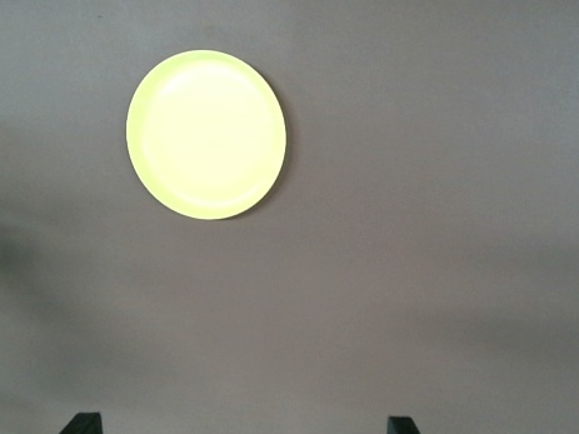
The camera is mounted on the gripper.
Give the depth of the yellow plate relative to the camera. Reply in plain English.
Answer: 549 millimetres or so.
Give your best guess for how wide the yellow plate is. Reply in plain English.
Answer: The yellow plate: about 184 millimetres.
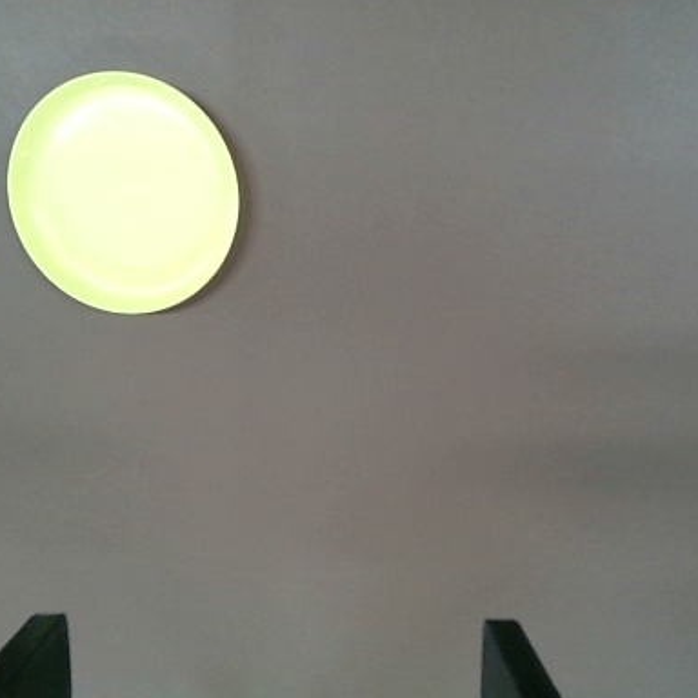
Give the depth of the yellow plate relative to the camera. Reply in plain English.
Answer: 560 millimetres or so.
